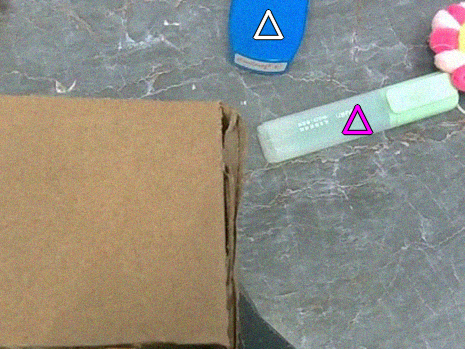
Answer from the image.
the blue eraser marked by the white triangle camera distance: 0.242 metres
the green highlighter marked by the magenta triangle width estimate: 0.023 metres
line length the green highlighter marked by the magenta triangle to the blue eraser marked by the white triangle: 0.071 metres
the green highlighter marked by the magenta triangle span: 0.113 metres
